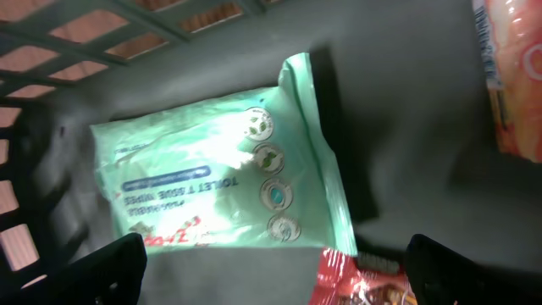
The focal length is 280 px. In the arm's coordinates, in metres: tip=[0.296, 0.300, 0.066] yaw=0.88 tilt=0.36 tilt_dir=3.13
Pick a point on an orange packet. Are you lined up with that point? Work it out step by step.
Orange packet: at (512, 76)
Where the gripper would land: (284, 221)
Gap right in the picture ≈ 0.075 m
Gap up in the picture ≈ 0.060 m
Picture right, in the arm's axes = (cos(yaw), sin(yaw)) = (cos(0.88), sin(0.88)) = (0.637, 0.771)
Picture up, in the arm's axes = (-sin(yaw), cos(yaw)) = (-0.771, 0.637)
Move = gap right × picture right + gap up × picture up = 0.075 × (0.637, 0.771) + 0.060 × (-0.771, 0.637) = (0.002, 0.096) m
New position = tip + move = (0.296, 0.300) + (0.002, 0.096) = (0.298, 0.396) m
Distance to move = √(0.002² + 0.096²) = 0.096 m
Lined up (within 0.02 m)? 0.096 ≥ 0.02, so no
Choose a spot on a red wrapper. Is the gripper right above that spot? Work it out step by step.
Red wrapper: at (356, 284)
Where the gripper would land: (284, 221)
Gap right in the picture ≈ 0.032 m
Gap up in the picture ≈ -0.031 m
Picture right, in the arm's axes = (cos(yaw), sin(yaw)) = (cos(0.88), sin(0.88)) = (0.637, 0.771)
Picture up, in the arm's axes = (-sin(yaw), cos(yaw)) = (-0.771, 0.637)
Move = gap right × picture right + gap up × picture up = 0.032 × (0.637, 0.771) + (-0.031) × (-0.771, 0.637) = (0.044, 0.005) m
New position = tip + move = (0.296, 0.300) + (0.044, 0.005) = (0.340, 0.305) m
Distance to move = √(0.044² + 0.005²) = 0.044 m
Lined up (within 0.02 m)? 0.044 ≥ 0.02, so no
